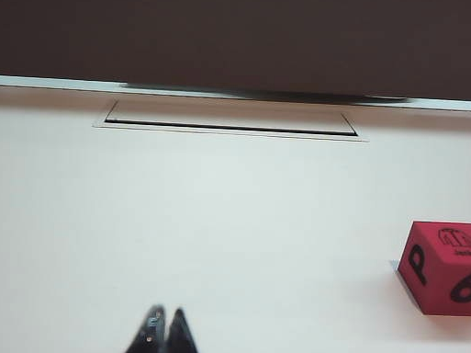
**Measure the gap from the fingertips to the red block.**
10.6 inches.

